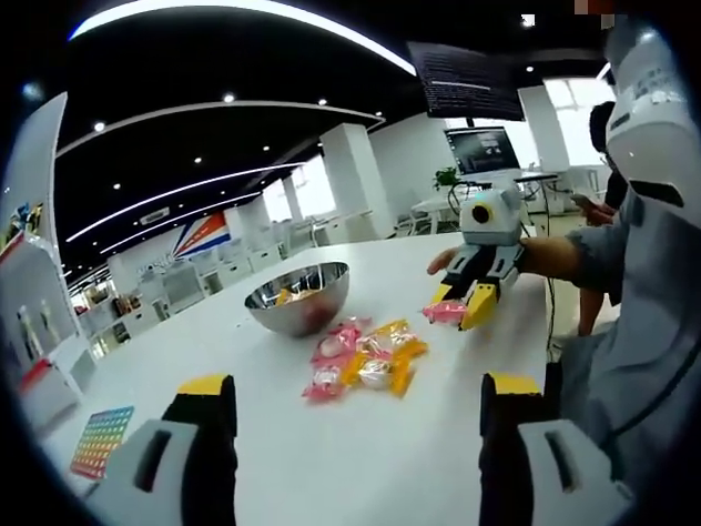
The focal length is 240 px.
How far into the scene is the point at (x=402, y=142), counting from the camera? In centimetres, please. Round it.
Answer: 476 cm.
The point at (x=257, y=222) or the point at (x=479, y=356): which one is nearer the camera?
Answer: The point at (x=479, y=356).
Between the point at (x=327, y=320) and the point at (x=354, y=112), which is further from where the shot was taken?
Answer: The point at (x=354, y=112).
